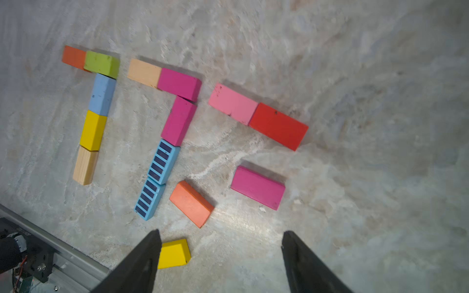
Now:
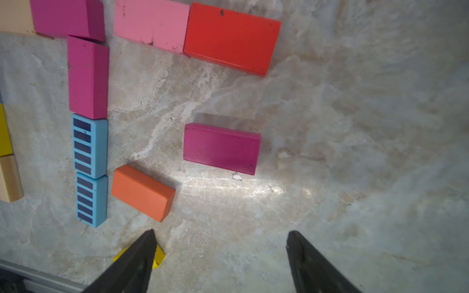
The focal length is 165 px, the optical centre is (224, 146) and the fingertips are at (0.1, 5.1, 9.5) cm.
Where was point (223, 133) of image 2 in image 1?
[261, 178]
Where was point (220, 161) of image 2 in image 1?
[255, 195]
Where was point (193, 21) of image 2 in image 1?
[258, 111]
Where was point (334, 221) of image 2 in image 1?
[326, 258]
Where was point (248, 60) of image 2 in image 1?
[286, 141]
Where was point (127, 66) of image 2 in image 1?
[205, 119]
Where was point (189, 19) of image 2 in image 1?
[256, 110]
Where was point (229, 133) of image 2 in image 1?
[265, 179]
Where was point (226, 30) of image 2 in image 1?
[276, 121]
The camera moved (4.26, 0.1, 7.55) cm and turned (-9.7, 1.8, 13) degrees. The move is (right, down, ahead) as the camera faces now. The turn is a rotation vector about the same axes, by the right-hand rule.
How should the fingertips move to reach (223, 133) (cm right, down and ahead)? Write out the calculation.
Same point in image 1: (261, 178)
Lens distortion: small
Without the rotation = (261, 178) rotated by (9.7, -1.8, -13) degrees = (258, 141)
Parallax in x = 258 - 223 = 35 px
Pixels from centre = 258 - 224 = 34 px
Depth = (focal length · move right - pixels from centre · move ahead) / parallax = (165 · 4.26 - 34 · 7.55) / 35 = (702.9 - 256.7) / 35 = 446.2 / 35 = 12.7 cm
Right of the camera = (x - centre x) · depth / focal length = (223 - 224) · 12.7 / 165 = -0.1 cm
Down from the camera = (y - centre y) · depth / focal length = (133 - 146) · 12.7 / 165 = -1.0 cm
Offset = (right, down, depth) - fingertips = (-0.1, -1.0, 12.7) - (0.1, 5.1, 9.5) = (-0.2, -6.1, 3.2) cm
Would the fingertips close on that exact spot? no
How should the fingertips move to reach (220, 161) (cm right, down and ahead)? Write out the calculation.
Same point in image 1: (255, 195)
Lens distortion: small
Without the rotation = (255, 195) rotated by (9.7, -1.8, -13) degrees = (256, 159)
Parallax in x = 256 - 220 = 36 px
Pixels from centre = 256 - 224 = 32 px
Depth = (focal length · move right - pixels from centre · move ahead) / parallax = (165 · 4.26 - 32 · 7.55) / 36 = (702.9 - 241.6) / 36 = 461.3 / 36 = 12.8 cm
Right of the camera = (x - centre x) · depth / focal length = (220 - 224) · 12.8 / 165 = -0.3 cm
Down from the camera = (y - centre y) · depth / focal length = (161 - 146) · 12.8 / 165 = 1.2 cm
Offset = (right, down, depth) - fingertips = (-0.3, 1.2, 12.8) - (0.1, 5.1, 9.5) = (-0.4, -3.9, 3.3) cm
Would the fingertips close on that exact spot? no
